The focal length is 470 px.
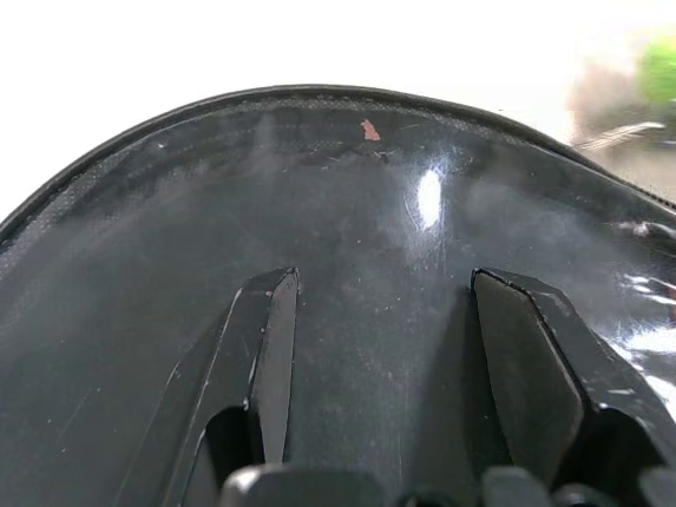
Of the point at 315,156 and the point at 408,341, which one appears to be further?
the point at 315,156

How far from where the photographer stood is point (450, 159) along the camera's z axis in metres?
0.13

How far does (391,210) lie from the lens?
0.12 meters

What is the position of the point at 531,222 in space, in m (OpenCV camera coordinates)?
(0.050, -0.008, 0.119)

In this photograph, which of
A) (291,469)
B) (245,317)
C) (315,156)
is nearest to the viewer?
(291,469)

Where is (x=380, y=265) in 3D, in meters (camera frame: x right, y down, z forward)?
(0.010, 0.003, 0.115)

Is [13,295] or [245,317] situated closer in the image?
[245,317]

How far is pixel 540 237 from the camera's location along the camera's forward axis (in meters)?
0.12

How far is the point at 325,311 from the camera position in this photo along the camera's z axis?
0.11m

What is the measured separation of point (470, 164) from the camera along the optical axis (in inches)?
5.05

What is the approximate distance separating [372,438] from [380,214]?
0.06 m

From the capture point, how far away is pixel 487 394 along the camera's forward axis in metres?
0.10

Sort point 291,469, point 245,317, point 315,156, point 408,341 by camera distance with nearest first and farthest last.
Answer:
point 291,469
point 245,317
point 408,341
point 315,156

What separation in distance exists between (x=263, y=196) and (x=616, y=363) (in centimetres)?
9.2

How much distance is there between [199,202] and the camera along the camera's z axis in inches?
5.05

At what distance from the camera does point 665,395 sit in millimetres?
96

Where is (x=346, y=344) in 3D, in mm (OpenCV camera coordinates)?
(2, 21, 105)

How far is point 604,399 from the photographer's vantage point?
6.0 centimetres

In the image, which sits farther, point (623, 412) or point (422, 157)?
point (422, 157)

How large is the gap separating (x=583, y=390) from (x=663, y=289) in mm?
66

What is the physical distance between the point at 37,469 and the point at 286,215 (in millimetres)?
77

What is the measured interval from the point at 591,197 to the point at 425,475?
0.265 feet

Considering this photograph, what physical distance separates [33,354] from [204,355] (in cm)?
6.3
